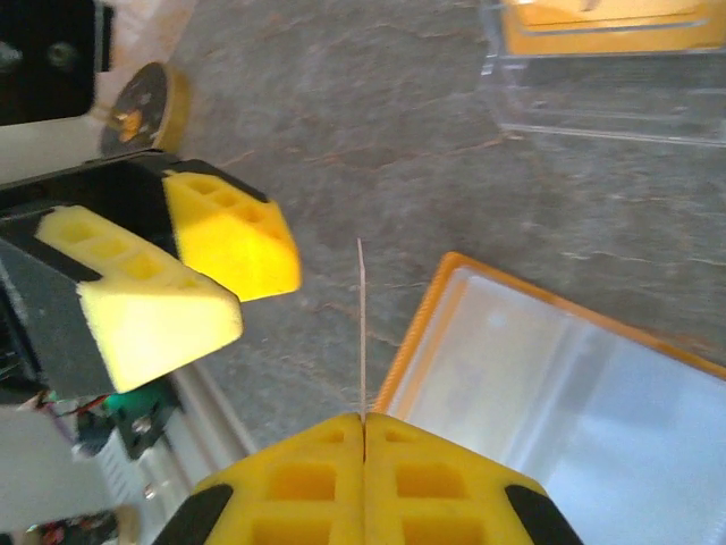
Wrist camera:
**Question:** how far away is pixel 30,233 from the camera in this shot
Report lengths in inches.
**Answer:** 4.7 inches, roughly.

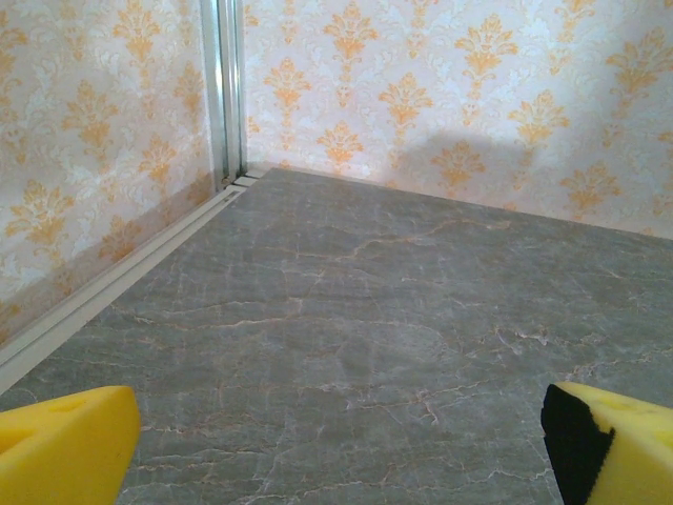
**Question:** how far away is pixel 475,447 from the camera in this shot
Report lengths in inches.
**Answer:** 8.5 inches, roughly.

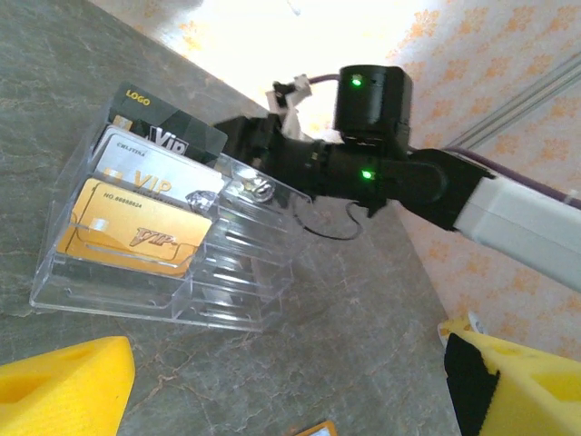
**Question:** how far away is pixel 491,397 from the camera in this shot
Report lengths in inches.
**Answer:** 2.8 inches, roughly.

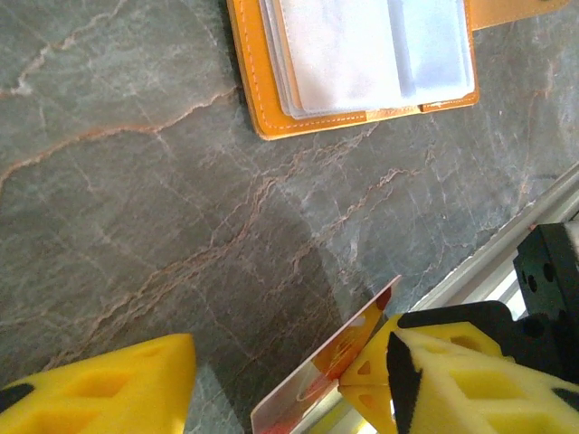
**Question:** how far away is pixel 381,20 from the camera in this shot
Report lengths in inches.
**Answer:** 5.8 inches, roughly.

